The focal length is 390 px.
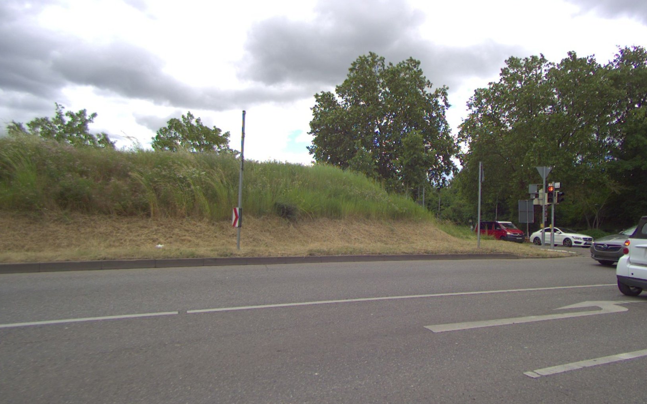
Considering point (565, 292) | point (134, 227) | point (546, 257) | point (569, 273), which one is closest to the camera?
point (565, 292)

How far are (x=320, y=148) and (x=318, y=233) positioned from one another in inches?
928

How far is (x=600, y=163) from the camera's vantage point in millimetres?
37284

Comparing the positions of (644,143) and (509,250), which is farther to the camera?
(644,143)

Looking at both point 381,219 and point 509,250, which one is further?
point 381,219

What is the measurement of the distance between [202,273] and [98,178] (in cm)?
624

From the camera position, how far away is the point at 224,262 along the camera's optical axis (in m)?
8.97

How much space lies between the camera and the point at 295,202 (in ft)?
46.6

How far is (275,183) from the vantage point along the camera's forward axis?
1516 centimetres

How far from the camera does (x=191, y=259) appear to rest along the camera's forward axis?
879 centimetres

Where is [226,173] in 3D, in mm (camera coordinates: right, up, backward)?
(-3496, 1015, -14223)

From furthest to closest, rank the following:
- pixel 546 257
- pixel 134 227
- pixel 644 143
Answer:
pixel 644 143, pixel 546 257, pixel 134 227

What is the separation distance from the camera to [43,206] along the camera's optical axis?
33.7 ft

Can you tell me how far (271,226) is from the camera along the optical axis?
13305 millimetres

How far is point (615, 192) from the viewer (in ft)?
143

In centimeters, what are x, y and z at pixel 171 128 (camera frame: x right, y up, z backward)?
(-1280, 597, -3313)

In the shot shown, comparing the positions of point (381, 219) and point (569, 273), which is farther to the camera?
point (381, 219)

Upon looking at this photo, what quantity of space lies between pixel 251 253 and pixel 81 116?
84.3 feet

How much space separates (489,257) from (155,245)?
962 cm

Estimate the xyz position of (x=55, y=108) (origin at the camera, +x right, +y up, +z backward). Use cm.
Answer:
(-1927, 648, -2860)

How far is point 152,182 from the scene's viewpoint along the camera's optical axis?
1239 cm

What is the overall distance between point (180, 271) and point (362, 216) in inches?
369

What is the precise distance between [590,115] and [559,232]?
16482 mm
